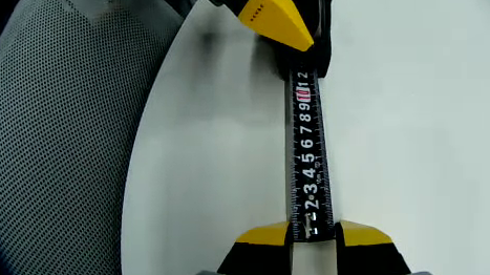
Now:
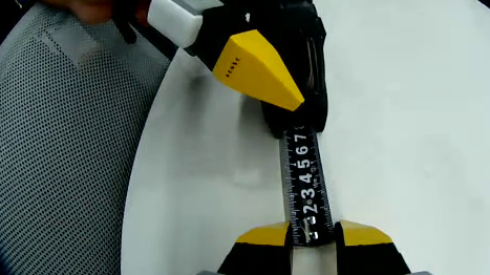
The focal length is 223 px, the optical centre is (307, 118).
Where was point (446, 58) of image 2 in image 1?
[443, 31]
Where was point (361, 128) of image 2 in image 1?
[361, 80]
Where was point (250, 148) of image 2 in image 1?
[259, 91]
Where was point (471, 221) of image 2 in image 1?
[460, 174]
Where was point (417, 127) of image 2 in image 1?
[411, 84]
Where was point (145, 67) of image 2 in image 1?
[159, 24]
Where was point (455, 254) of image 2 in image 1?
[445, 202]
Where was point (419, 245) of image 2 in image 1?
[410, 186]
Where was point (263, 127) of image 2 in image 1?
[272, 74]
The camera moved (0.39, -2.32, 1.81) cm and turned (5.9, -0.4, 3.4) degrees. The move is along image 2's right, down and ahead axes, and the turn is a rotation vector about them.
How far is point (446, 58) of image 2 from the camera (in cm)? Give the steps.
In image 1: (443, 31)
Lens distortion: too large to triangulate
Depth ≈ 20.8 cm
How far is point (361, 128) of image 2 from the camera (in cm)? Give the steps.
In image 1: (361, 80)
Lens distortion: small
Without the rotation = (361, 80) rotated by (-5.9, 0.4, -3.4) degrees = (360, 100)
Shift in y = 100 - 128 = -28 px
Pixels from centre = 100 - 118 = -18 px
Depth = (focal length × move down - pixels from centre × move ahead) / shift = (223 × (-2.32) - (-18) × 1.81) / (-28) = (-517.36 - (-32.58)) / (-28) = -484.78 / (-28) = 17.3 cm
